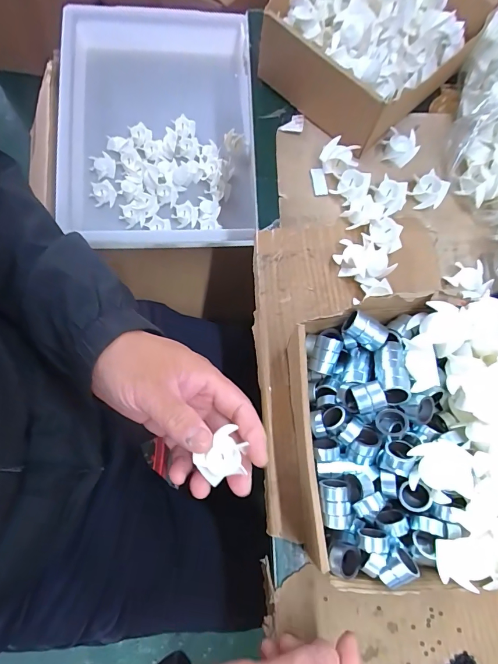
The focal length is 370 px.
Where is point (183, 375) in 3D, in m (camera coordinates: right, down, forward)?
(-0.050, 0.035, 0.270)

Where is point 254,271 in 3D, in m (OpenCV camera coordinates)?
(0.003, -0.061, 0.411)

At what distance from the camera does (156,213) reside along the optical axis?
2.004 ft

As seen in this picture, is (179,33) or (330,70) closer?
(330,70)

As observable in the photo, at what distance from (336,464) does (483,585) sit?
125mm

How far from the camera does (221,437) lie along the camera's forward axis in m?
0.259

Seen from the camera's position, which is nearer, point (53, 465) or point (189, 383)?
point (189, 383)

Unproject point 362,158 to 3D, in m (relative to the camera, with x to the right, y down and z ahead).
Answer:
(0.133, -0.201, 0.480)

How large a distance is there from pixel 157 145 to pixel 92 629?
27.59 inches

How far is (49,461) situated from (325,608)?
0.273m

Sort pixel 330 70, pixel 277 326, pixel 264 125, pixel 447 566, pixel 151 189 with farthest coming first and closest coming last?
pixel 151 189 > pixel 264 125 > pixel 330 70 > pixel 277 326 > pixel 447 566

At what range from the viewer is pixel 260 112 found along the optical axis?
1.612ft

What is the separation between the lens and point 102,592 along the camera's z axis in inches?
14.24

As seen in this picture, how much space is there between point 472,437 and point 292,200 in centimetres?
30.6

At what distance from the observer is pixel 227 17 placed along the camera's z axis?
73.2cm

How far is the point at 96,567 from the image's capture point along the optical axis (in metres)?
0.360

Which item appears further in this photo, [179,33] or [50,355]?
[179,33]

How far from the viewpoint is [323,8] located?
1.524ft

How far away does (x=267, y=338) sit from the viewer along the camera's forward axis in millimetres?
379

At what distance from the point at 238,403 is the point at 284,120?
0.368 meters

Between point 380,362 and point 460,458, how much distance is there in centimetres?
8.8

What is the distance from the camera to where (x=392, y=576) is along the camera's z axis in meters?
0.242

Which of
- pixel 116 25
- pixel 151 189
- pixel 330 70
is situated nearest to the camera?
pixel 330 70
